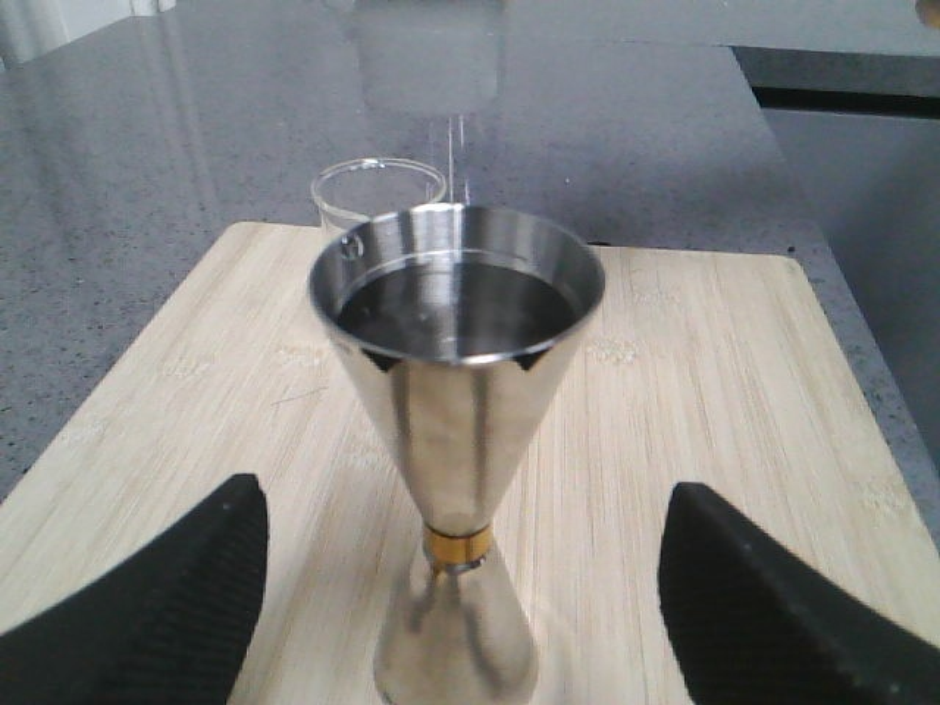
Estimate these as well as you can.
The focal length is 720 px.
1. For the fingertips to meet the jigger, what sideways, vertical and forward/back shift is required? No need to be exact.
Left: 0.00 meters, up: 0.03 meters and forward: 0.03 meters.
